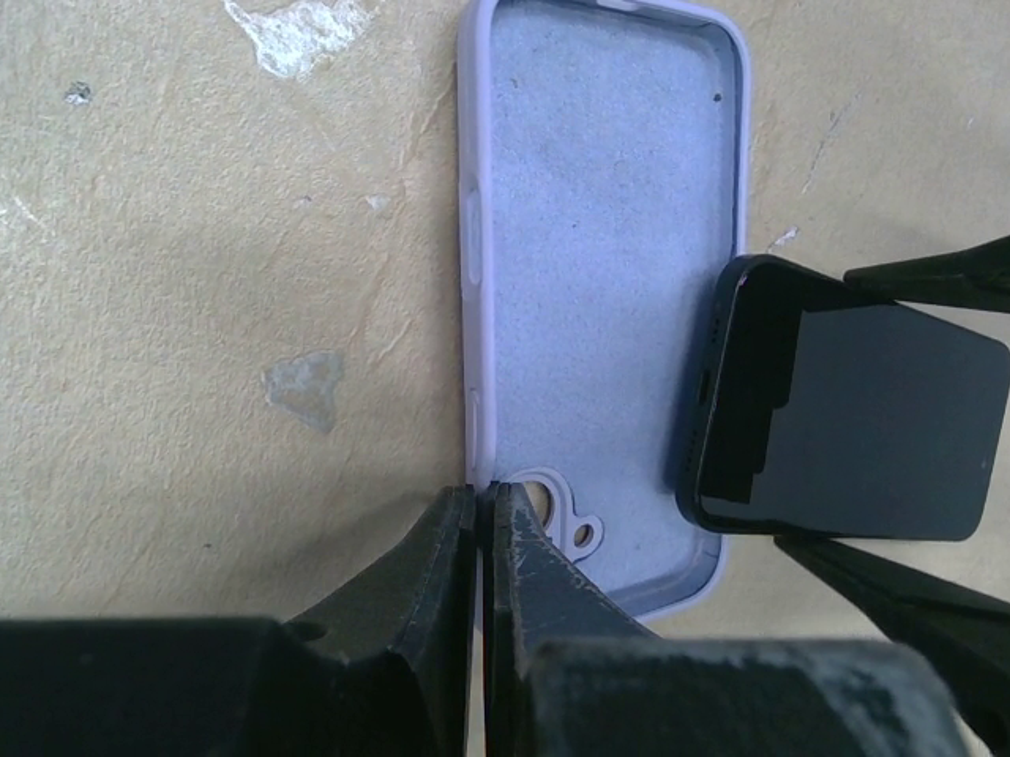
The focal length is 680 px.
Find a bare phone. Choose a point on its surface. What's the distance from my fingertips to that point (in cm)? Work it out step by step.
Where the fingertips would meet: at (485, 499), depth ≈ 14.8 cm
Bare phone: at (848, 402), depth ≈ 19.1 cm
Forward = object depth - fingertip depth = 19.1 - 14.8 = 4.3 cm
Right of the fingertips ≈ 10.0 cm
Down from the fingertips ≈ -2.0 cm
Total distance = √(forward² + right² + down²) = √(4.3² + 10.0² + (-2.0)²) = 11.1 cm
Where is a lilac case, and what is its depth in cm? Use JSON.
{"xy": [606, 93], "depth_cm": 15.8}
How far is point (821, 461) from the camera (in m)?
0.189
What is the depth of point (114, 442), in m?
0.128
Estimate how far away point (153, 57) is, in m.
0.121
